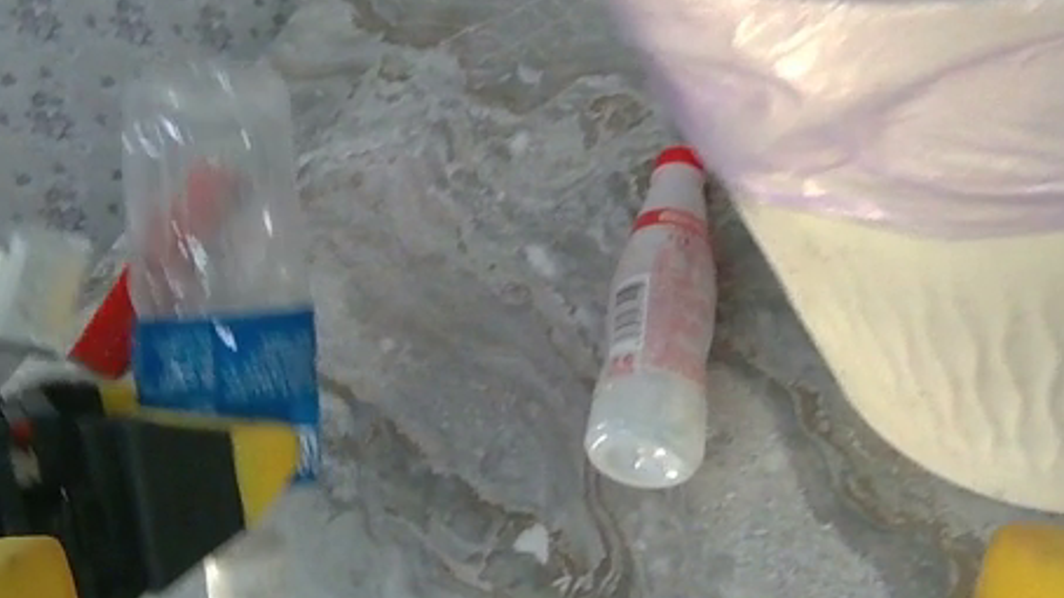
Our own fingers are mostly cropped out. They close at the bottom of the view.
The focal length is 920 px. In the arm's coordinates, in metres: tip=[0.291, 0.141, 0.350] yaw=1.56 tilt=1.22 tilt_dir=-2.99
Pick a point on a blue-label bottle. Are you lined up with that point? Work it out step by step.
Blue-label bottle: at (221, 282)
Where the gripper would land if lowered vertically: below the image
Gap right in the image: about -0.174 m
Gap up in the image: about 0.184 m
Image right, in the arm's axes = (cos(yaw), sin(yaw)) = (cos(1.56), sin(1.56)) = (0.011, 1.000)
Image up, in the arm's axes = (-sin(yaw), cos(yaw)) = (-1.000, 0.011)
Move = gap right * image right + gap up * image up = -0.174 * (0.011, 1.000) + 0.184 * (-1.000, 0.011) = (-0.186, -0.172) m
New position = tip + move = (0.291, 0.141) + (-0.186, -0.172) = (0.105, -0.031) m
Distance to move = sqrt((-0.186)^2 + (-0.172)^2) = 0.253 m
Lined up (within 0.02 m)? 0.253 >= 0.02, so no
